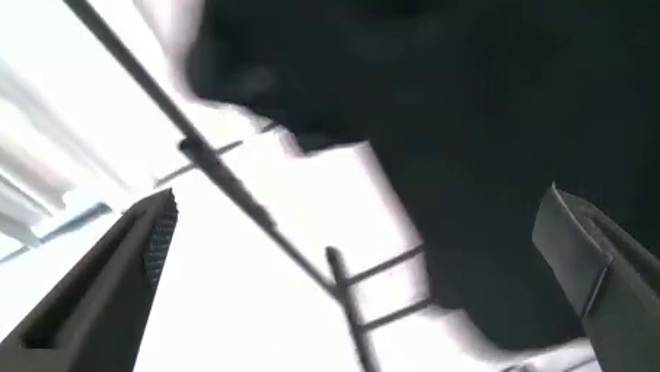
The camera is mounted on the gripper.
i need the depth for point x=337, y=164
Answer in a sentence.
From the viewpoint of this photo, point x=337, y=164 is 1.57 m away.
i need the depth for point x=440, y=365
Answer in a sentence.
From the viewpoint of this photo, point x=440, y=365 is 1.10 m away.
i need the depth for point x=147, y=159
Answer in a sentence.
From the viewpoint of this photo, point x=147, y=159 is 1.75 m away.
